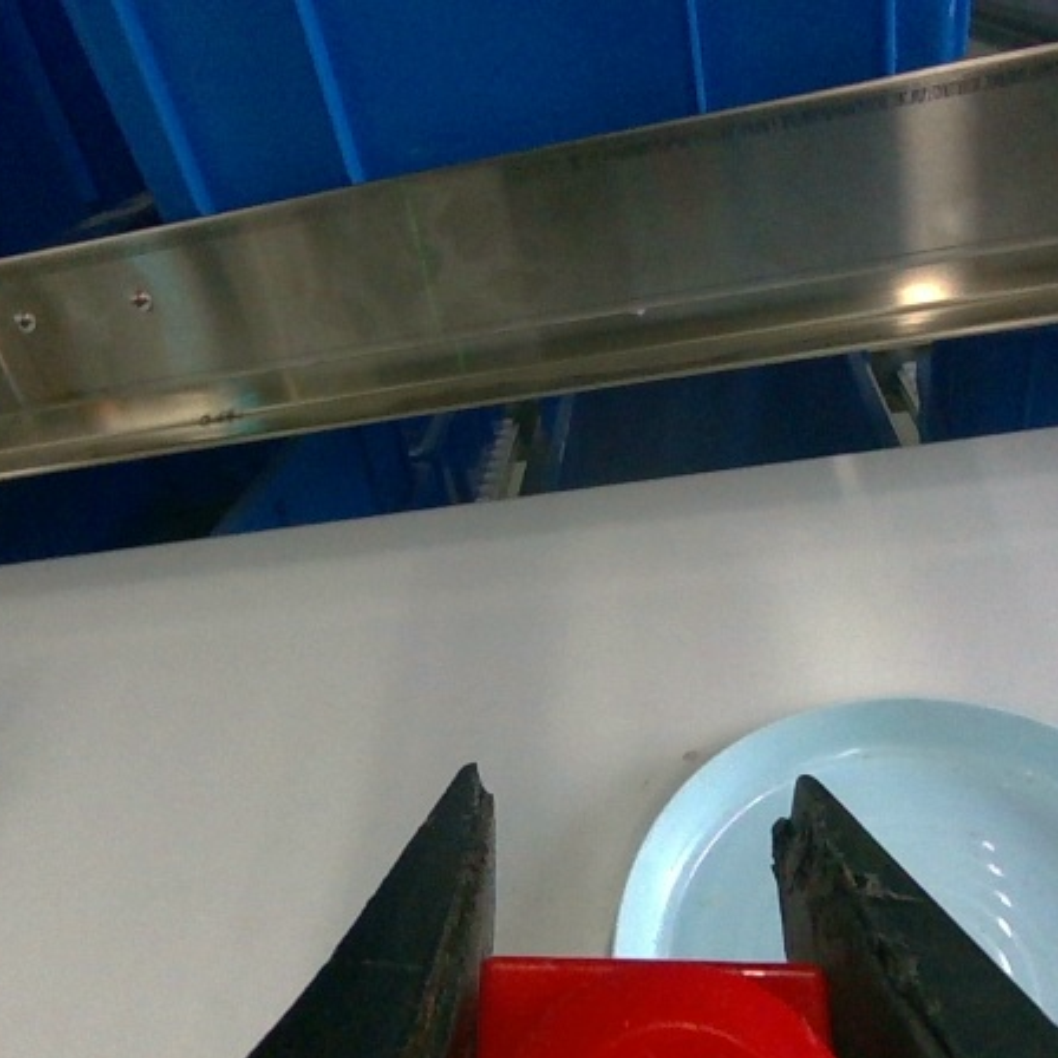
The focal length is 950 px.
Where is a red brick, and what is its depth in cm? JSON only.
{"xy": [650, 1049], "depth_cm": 6.8}
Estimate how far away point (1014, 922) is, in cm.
28.2
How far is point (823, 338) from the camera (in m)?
0.386
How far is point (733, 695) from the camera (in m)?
0.372
